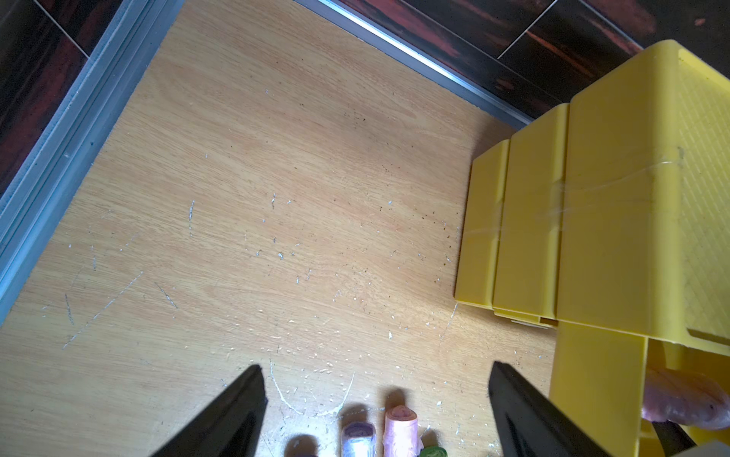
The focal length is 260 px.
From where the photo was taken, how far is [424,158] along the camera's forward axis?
0.379m

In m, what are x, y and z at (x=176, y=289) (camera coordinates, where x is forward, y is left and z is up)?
(0.268, 0.208, -0.057)

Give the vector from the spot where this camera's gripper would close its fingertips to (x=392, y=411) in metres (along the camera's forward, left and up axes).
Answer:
(0.208, -0.021, -0.148)

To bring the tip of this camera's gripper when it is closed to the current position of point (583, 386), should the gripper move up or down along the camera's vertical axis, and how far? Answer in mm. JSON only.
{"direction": "down", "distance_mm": 56}

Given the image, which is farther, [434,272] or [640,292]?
[434,272]

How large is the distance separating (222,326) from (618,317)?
34.8 centimetres

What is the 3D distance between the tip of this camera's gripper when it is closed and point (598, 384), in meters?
0.185

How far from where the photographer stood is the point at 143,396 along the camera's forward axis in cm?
25.0

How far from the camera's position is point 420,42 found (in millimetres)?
391

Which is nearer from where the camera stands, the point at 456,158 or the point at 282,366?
the point at 282,366

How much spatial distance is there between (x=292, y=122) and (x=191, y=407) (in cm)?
31.7

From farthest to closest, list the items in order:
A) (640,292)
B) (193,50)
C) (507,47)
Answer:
(507,47), (193,50), (640,292)

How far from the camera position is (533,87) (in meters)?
0.403

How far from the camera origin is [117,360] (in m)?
0.247

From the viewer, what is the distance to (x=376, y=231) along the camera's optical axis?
13.49 inches

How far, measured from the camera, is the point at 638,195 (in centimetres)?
18.2

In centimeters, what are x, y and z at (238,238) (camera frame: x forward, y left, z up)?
(29.2, 15.5, -0.7)

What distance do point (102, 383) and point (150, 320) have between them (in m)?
0.061

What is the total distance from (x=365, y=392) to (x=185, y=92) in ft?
1.297

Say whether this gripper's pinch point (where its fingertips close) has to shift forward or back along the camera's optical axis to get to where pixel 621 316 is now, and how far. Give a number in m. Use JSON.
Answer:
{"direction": "forward", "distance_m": 0.078}

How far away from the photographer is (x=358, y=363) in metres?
0.313

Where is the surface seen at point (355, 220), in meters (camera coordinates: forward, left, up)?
(0.336, 0.024, 0.013)

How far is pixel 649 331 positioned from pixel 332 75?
39.8 centimetres

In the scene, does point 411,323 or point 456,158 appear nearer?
point 411,323

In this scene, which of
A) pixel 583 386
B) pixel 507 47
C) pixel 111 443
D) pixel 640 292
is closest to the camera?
pixel 640 292

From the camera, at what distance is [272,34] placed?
338 mm

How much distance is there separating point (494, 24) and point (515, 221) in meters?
0.246
